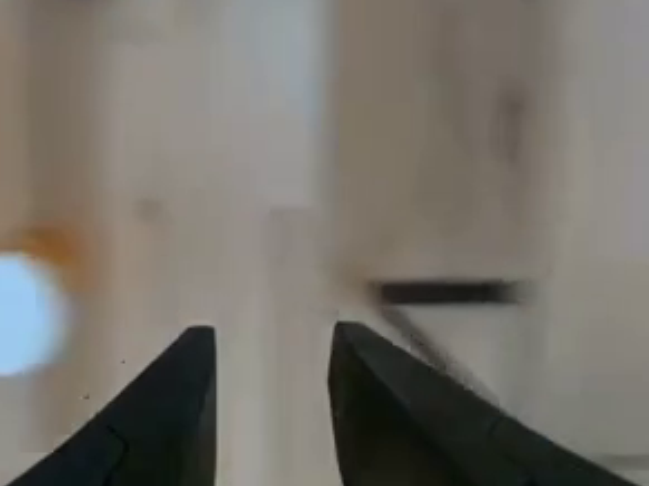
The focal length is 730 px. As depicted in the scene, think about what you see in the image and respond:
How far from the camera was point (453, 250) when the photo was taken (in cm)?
33.9

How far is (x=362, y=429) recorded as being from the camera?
0.294ft

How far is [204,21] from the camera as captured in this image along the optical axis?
29.9 cm

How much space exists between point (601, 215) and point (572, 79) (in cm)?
6.3

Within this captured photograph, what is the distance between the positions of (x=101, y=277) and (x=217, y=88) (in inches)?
3.84

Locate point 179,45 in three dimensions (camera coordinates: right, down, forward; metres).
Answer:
(-0.061, -0.083, 0.299)

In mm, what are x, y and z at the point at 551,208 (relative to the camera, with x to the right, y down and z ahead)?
(99, -16, 344)

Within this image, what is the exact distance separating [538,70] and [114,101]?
182mm

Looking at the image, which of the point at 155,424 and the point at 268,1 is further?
the point at 268,1

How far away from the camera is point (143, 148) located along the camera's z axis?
30.5cm

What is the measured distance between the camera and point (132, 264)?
1.030ft

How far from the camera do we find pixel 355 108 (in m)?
0.318

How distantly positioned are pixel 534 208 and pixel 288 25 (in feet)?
0.446

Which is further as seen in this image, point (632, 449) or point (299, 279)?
point (632, 449)

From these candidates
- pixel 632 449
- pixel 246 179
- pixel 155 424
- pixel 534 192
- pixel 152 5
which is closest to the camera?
pixel 155 424

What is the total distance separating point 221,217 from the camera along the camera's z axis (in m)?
0.317

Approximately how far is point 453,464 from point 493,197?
0.919 ft

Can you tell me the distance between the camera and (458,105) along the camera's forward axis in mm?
326

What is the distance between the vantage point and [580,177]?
0.343 metres

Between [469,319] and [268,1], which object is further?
[469,319]

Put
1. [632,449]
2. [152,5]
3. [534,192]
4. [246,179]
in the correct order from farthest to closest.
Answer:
[632,449], [534,192], [246,179], [152,5]

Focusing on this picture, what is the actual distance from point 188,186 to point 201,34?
0.064 m

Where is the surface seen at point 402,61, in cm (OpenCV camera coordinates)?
(3.2, -7.7, 31.8)
